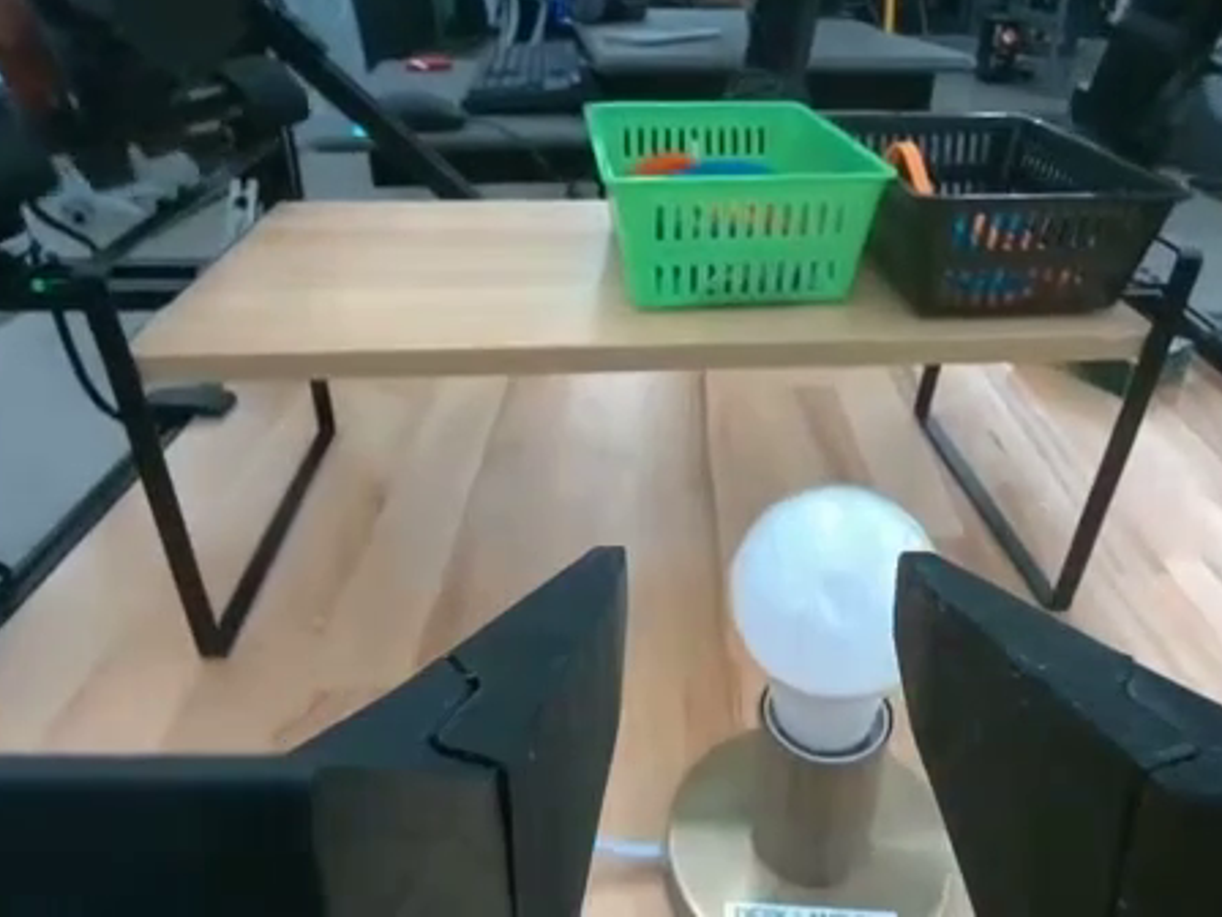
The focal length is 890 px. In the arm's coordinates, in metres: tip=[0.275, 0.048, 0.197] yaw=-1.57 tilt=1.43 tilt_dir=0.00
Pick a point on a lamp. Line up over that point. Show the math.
Lamp: pixel (806, 825)
Where the gripper would land: below the image
Gap right in the image ~ 0.025 m
Gap up in the image ~ 0.092 m
Image right, in the arm's axes = (cos(yaw), sin(yaw)) = (cos(-1.57), sin(-1.57)) = (0.001, -1.000)
Image up, in the arm's axes = (-sin(yaw), cos(yaw)) = (1.000, 0.001)
Move = gap right * image right + gap up * image up = 0.025 * (0.001, -1.000) + 0.092 * (1.000, 0.001) = (0.092, -0.025) m
New position = tip + move = (0.275, 0.048) + (0.092, -0.025) = (0.367, 0.023) m
Length of the move = sqrt(0.092**2 + (-0.025)**2) = 0.095 m
Lined up before moving (within 0.02 m)? 0.095 >= 0.02, so no
